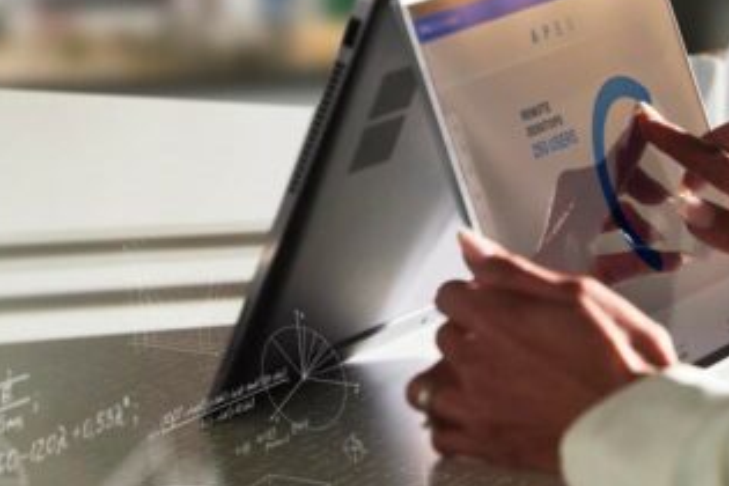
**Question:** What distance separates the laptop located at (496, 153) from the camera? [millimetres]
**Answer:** roughly 1336 millimetres

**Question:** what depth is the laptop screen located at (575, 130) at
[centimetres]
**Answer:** roughly 137.7 centimetres

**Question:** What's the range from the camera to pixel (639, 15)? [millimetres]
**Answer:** roughly 1430 millimetres

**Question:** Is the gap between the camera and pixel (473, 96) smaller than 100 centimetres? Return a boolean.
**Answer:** false

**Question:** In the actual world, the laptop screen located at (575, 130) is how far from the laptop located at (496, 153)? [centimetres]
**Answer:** roughly 5.4 centimetres

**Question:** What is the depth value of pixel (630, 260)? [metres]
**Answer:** roughly 1.396 metres

